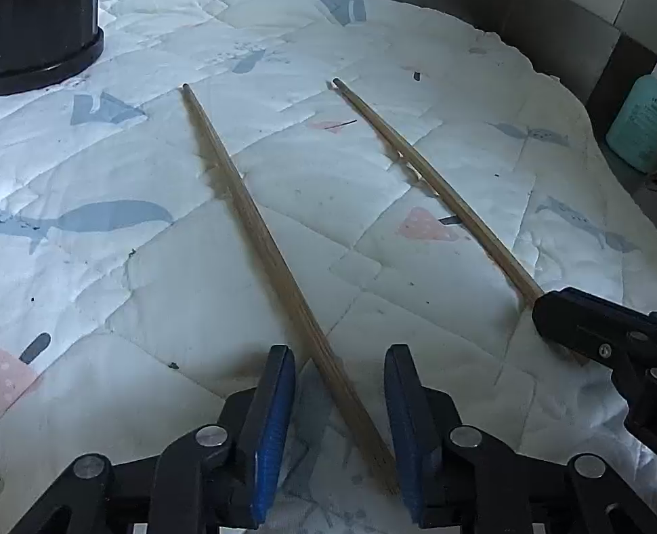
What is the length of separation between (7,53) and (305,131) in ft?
0.69

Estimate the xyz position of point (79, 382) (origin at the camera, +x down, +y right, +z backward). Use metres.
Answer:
(0.036, -0.076, -0.108)

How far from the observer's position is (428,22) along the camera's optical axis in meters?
0.38

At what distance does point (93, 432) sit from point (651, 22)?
62.6 cm

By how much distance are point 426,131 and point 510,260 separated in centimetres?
11.5

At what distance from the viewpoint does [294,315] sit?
141mm

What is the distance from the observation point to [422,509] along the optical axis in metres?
0.06

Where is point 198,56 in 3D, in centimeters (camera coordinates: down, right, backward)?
(-15.1, -9.6, -26.4)

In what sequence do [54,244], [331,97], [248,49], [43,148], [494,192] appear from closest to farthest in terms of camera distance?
[54,244] < [43,148] < [494,192] < [331,97] < [248,49]

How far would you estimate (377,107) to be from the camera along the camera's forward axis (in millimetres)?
259

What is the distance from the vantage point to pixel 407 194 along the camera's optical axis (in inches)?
7.91

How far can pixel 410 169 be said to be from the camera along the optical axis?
0.712 feet

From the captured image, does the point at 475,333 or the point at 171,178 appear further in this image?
the point at 171,178

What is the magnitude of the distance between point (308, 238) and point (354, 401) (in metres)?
0.07

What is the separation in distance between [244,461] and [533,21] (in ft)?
1.89

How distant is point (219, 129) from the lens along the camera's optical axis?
0.677 ft

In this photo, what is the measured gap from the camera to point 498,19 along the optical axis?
453mm

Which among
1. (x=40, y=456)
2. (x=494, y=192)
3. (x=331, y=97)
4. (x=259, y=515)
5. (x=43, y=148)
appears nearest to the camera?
(x=259, y=515)

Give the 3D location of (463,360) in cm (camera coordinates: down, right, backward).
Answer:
(3.4, 4.9, -14.3)

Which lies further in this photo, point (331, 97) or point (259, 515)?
point (331, 97)

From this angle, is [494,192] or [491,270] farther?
[494,192]

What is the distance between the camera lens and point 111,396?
10.8 cm
